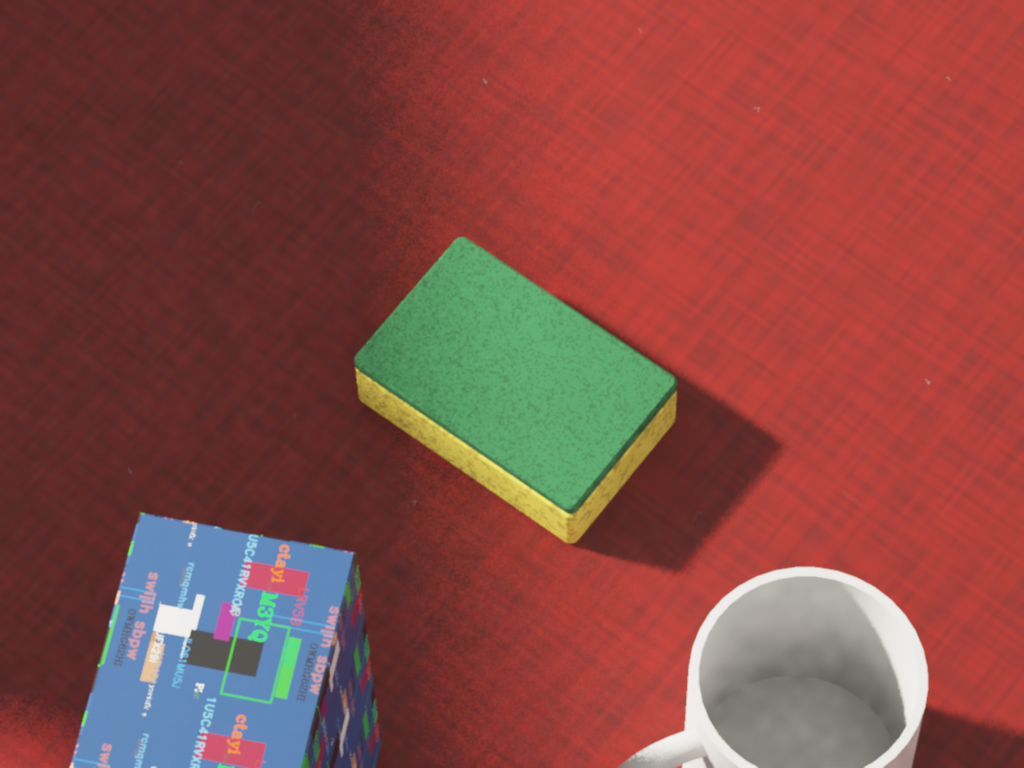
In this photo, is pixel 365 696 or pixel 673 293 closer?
pixel 365 696

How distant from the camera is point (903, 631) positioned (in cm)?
127.8

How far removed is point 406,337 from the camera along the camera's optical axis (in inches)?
54.83

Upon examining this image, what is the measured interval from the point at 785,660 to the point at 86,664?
0.801ft

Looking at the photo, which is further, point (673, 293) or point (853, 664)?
point (673, 293)

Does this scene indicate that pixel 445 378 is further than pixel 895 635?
Yes

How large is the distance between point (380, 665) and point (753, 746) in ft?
0.437

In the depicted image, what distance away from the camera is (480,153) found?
4.797ft

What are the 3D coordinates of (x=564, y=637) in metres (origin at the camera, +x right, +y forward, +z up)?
(0.018, 1.377, -0.089)

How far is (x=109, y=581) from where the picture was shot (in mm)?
1389

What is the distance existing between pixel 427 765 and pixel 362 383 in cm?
14.1

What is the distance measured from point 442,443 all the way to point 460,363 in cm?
3.0

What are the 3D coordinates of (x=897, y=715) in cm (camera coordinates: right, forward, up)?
(13.1, 133.1, -11.2)

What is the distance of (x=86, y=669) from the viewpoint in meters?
1.374

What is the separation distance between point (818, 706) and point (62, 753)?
262mm

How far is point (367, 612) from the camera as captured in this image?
1.382 m

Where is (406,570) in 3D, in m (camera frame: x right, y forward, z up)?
(-0.037, 1.389, -0.066)

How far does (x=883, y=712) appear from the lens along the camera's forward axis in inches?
53.09

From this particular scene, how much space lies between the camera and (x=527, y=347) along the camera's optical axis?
1.390 meters

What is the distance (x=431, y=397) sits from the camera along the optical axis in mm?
1382
